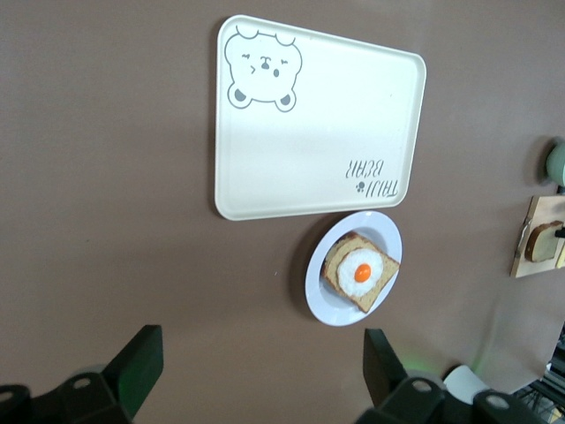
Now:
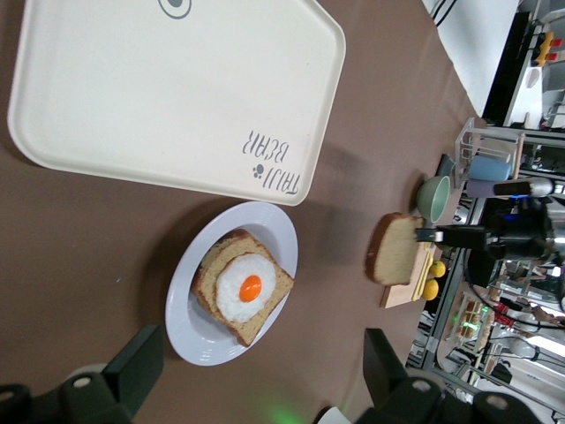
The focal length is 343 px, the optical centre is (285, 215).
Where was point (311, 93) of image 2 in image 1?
[398, 115]
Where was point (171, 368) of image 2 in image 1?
[315, 326]
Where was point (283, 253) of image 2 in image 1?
[389, 243]
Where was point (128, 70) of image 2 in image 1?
[265, 153]
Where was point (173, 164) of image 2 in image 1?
[299, 199]
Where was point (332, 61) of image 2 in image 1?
[415, 82]
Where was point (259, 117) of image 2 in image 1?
[355, 149]
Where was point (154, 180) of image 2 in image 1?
[289, 211]
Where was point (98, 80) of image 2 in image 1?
[250, 165]
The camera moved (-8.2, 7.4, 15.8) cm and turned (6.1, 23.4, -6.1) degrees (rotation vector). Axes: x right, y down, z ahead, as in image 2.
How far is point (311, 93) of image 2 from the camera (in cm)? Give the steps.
Same point in image 1: (398, 115)
Lens distortion: small
Corrected for the turn = (398, 115) rotated by (-6.1, -23.4, 6.1) degrees = (261, 162)
Parallax in y = 162 − 93 = 69 px
Pixels from centre = 162 − 215 = -53 px
Depth = (focal length × move down − pixels from centre × move ahead) / parallax = (343 × 7.4 − (-53) × 15.8) / 69 = (2538.2 − (-837.4)) / 69 = 3375.6 / 69 = 48.9 cm
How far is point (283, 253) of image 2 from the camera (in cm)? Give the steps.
Same point in image 1: (389, 243)
Lens distortion: small
Corrected for the turn = (389, 243) rotated by (-6.1, -23.4, 6.1) degrees = (241, 282)
Parallax in x = 241 − 283 = -42 px
Pixels from centre = 241 − 285 = -44 px
Depth = (focal length × move right − pixels from centre × move ahead) / parallax = (343 × (-8.2) − (-44) × 15.8) / (-42) = (-2812.6 − (-695.2)) / (-42) = -2117.4 / (-42) = 50.4 cm
